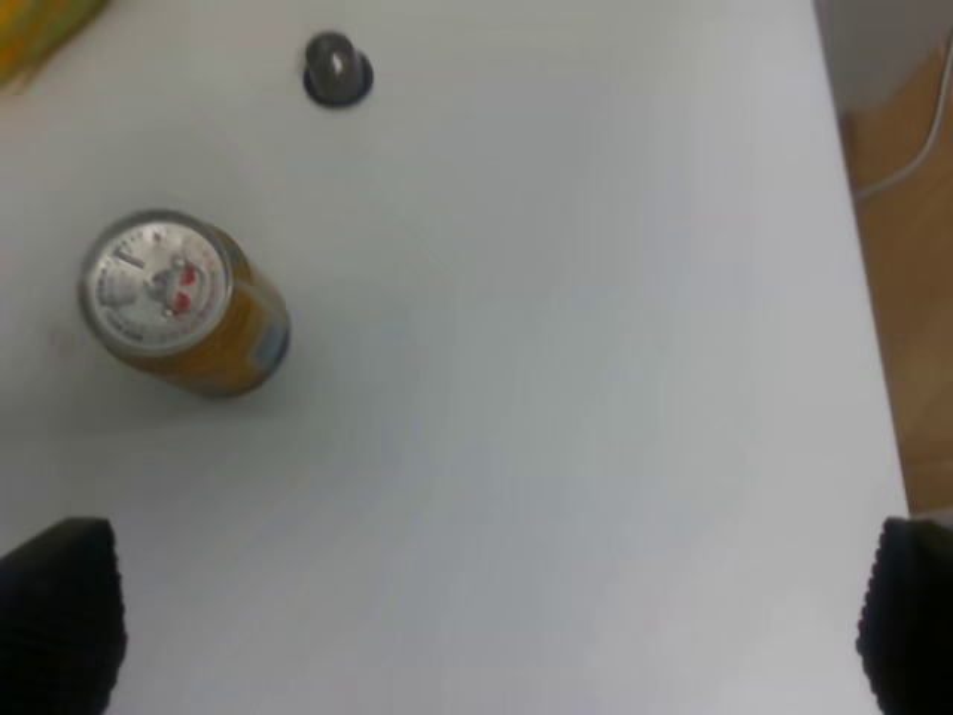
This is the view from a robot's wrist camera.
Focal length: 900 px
The along-axis distance from the fingertips to the small dark knob works out to 14.5 inches.
Aligning the claw with the small dark knob in the gripper frame takes 2.4 inches to the left and 1.3 inches up.
